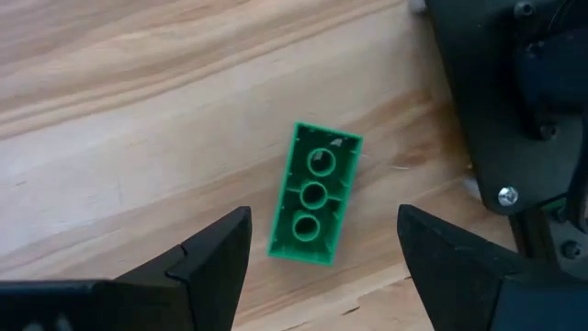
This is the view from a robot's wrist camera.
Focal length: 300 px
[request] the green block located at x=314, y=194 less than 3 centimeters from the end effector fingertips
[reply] No
